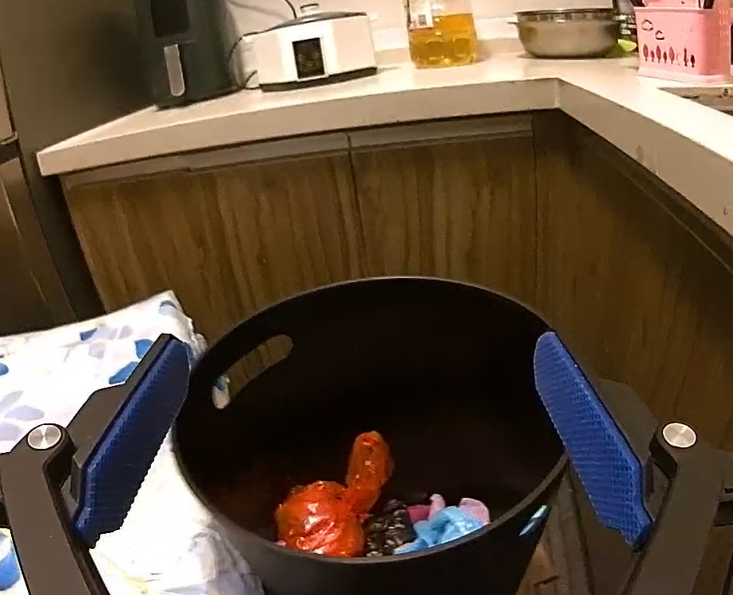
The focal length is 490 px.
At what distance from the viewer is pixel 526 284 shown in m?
0.834

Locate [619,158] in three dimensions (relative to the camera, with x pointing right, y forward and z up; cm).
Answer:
(30.3, 50.3, 15.4)

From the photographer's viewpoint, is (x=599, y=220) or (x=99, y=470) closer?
(x=99, y=470)

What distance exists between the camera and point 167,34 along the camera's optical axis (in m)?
0.934

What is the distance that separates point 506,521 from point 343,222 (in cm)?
67.0

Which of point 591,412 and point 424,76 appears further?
point 424,76

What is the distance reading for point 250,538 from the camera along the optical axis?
177 mm

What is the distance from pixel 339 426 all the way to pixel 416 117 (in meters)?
0.488

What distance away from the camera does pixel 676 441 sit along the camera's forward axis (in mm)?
72

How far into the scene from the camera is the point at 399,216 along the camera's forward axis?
0.787m

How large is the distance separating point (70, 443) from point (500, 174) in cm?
74.4

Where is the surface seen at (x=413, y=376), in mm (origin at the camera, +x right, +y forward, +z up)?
(36, 375, -63)

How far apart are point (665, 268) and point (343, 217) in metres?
0.521

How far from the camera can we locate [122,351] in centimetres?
46.1

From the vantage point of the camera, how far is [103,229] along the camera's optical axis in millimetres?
870

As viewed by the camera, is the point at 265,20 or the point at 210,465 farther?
the point at 265,20

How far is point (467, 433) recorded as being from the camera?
36.9 cm

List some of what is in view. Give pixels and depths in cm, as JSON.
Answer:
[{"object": "bin", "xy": [367, 587], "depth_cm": 17.9}]
